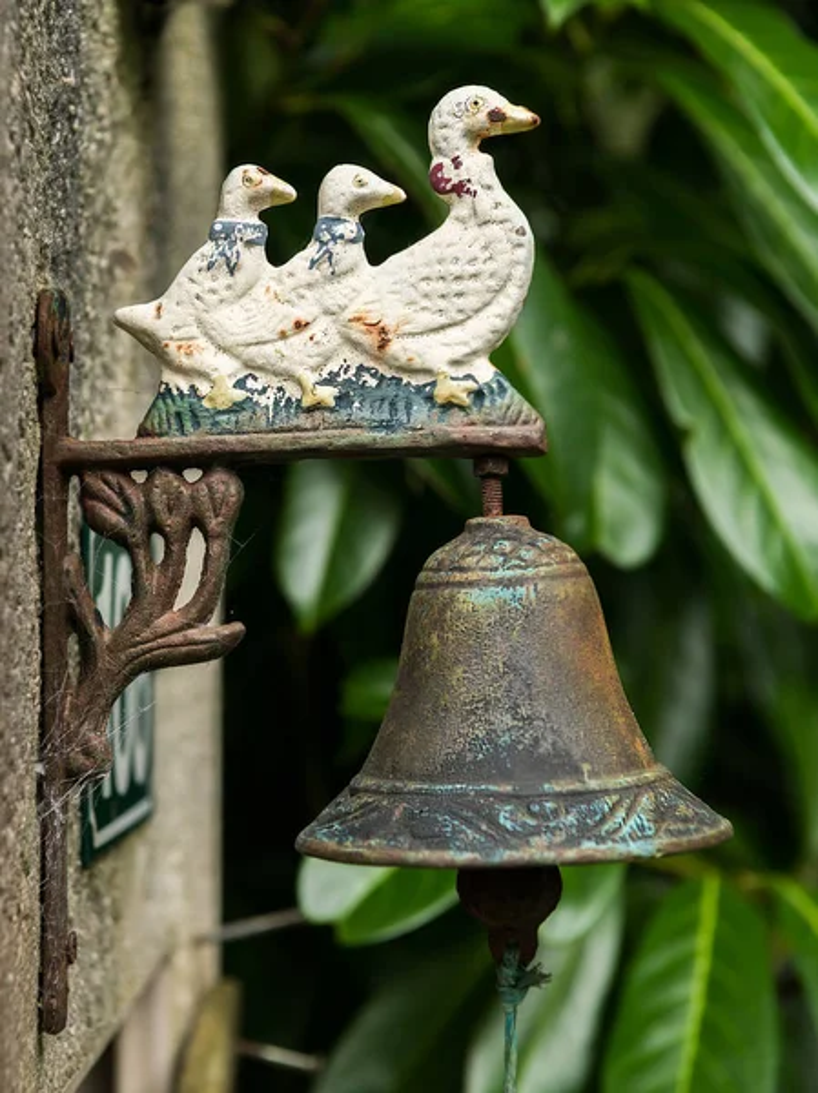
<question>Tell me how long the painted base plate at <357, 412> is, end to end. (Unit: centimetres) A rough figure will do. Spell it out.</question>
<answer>Ten centimetres</answer>
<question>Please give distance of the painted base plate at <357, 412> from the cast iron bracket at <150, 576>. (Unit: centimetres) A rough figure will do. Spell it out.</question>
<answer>Seven centimetres</answer>
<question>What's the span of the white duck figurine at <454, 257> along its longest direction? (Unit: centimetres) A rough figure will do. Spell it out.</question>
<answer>Eight centimetres</answer>
